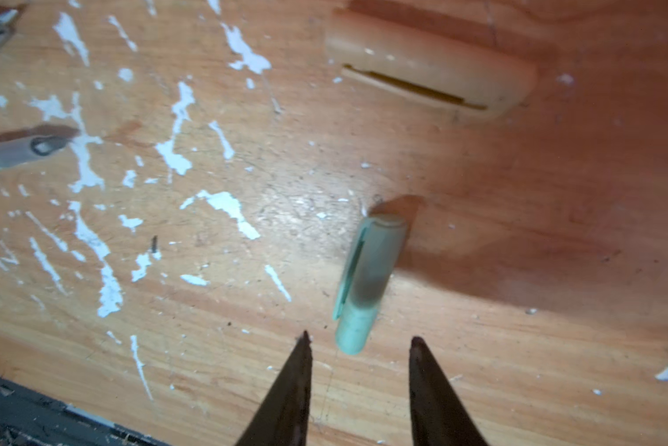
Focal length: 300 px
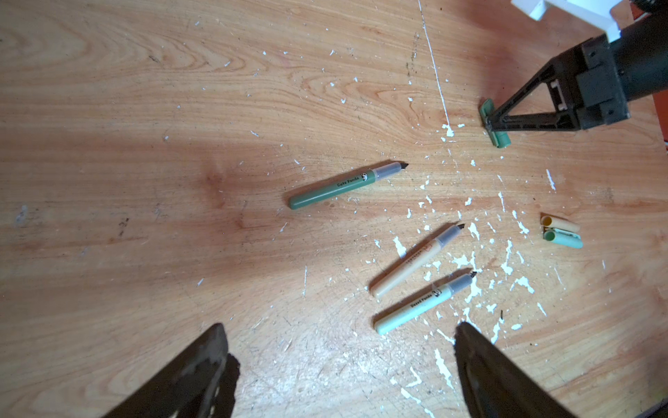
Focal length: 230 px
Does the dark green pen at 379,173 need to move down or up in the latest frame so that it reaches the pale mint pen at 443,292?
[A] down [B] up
A
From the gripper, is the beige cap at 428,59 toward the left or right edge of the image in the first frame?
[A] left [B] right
B
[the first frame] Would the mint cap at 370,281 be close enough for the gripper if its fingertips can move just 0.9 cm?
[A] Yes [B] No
B
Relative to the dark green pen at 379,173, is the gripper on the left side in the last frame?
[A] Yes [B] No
A
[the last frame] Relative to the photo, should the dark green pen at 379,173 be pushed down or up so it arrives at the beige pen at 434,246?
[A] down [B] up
A
